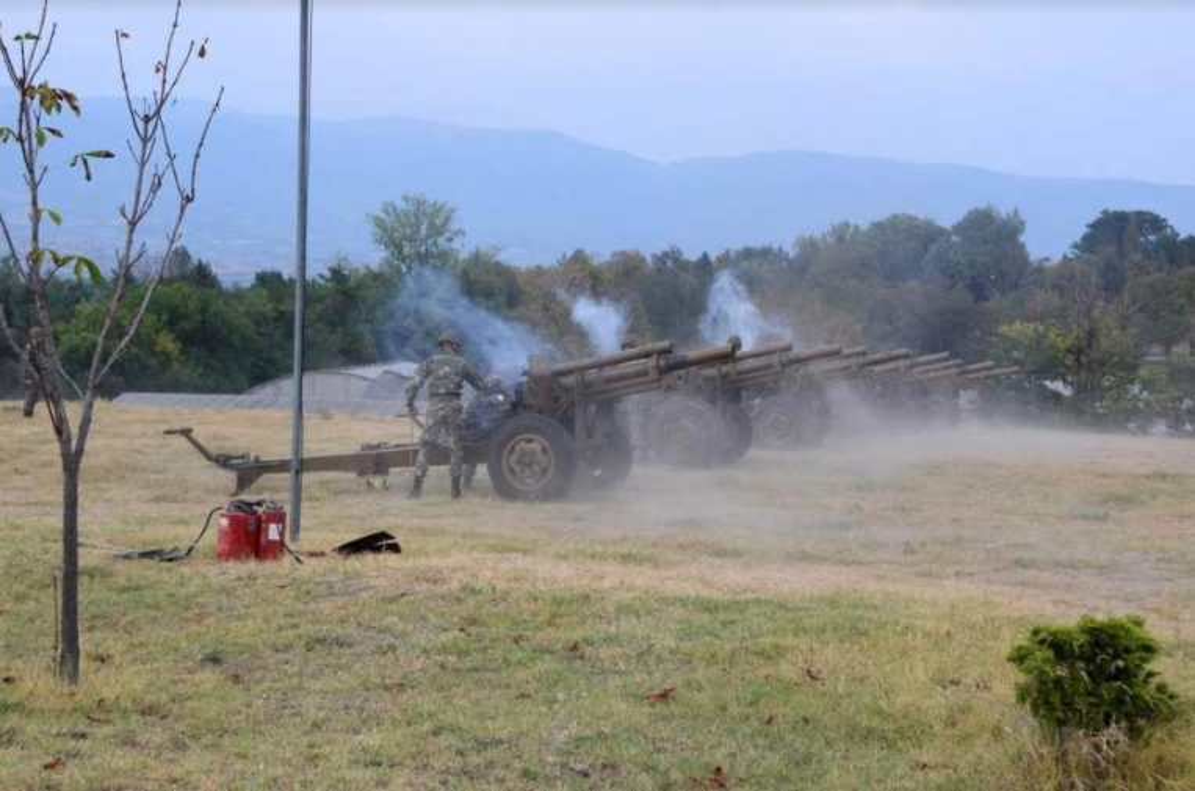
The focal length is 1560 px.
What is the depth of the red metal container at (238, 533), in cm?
1007.8
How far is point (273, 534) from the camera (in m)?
10.09
